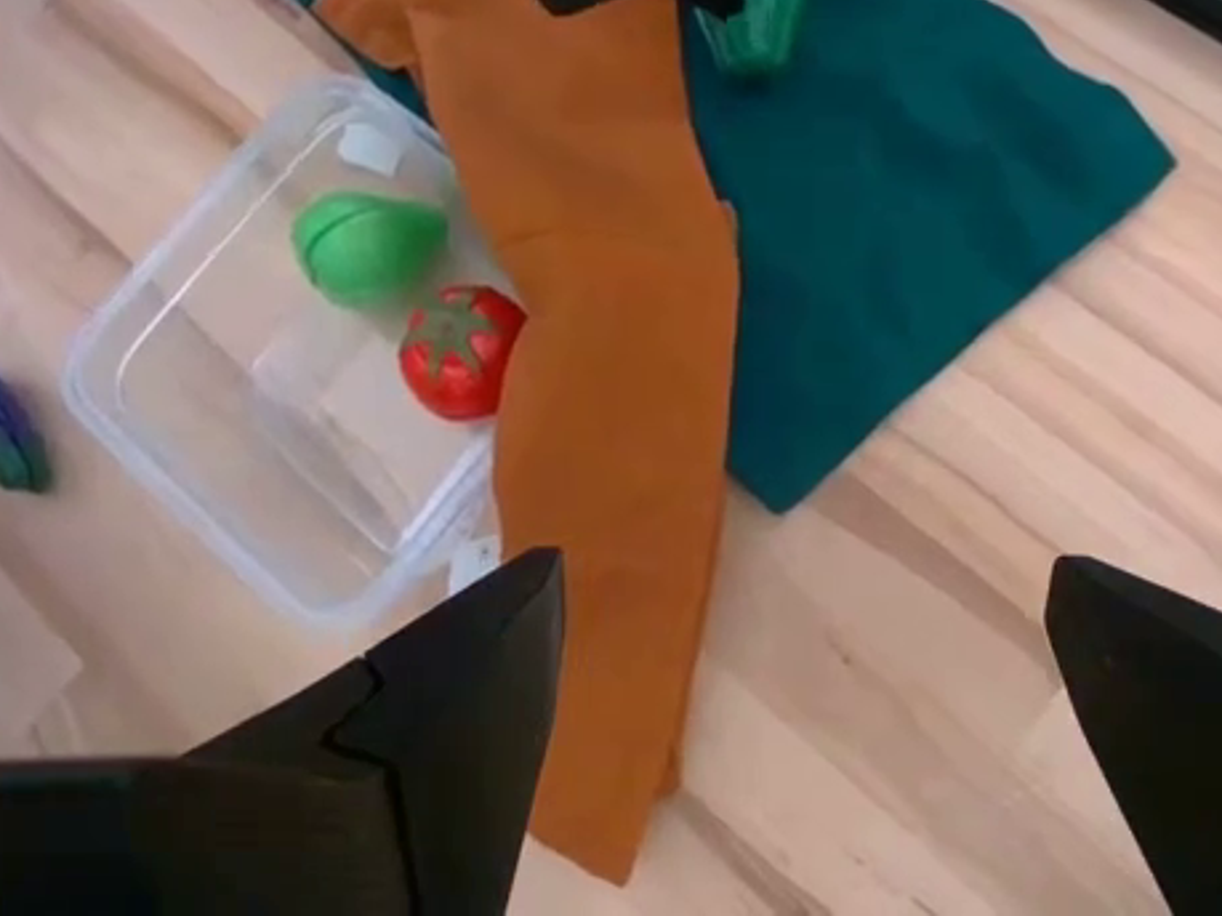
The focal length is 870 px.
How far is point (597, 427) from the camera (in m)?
0.29
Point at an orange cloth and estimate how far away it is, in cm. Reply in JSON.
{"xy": [552, 89], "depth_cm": 36.0}
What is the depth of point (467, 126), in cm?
32.2
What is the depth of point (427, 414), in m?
0.38
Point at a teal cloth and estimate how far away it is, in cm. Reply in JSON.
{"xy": [930, 161], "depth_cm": 37.2}
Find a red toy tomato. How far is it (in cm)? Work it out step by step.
Pixel: (464, 328)
Opposite edges: (437, 413), (477, 286)
Size in pixels = sqrt((477 - 437)^2 + (413 - 286)^2) = 133 px
Physical size: about 5.2 cm
Distance = focal length * physical size / size in pixels = 870 * 5.2 / 133 = 34.0 cm
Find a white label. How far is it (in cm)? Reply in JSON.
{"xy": [368, 147], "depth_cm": 41.4}
